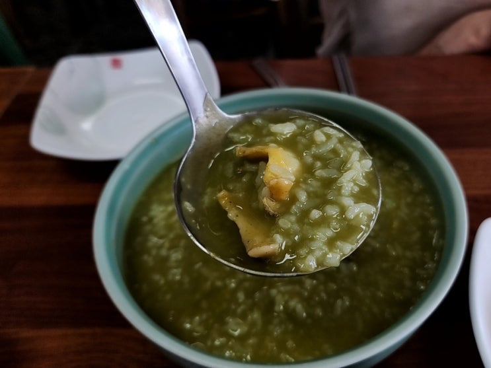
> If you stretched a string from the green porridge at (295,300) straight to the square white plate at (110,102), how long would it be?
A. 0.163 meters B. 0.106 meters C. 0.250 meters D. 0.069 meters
C
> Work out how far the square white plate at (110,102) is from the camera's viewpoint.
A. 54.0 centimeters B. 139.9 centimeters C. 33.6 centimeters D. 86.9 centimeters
A
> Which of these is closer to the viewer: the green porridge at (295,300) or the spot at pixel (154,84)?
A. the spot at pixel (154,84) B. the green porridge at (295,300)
B
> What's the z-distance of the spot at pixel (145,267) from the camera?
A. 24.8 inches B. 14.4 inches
B
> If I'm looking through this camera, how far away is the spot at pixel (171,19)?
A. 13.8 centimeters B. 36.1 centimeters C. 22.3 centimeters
B
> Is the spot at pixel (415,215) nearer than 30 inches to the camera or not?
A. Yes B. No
A
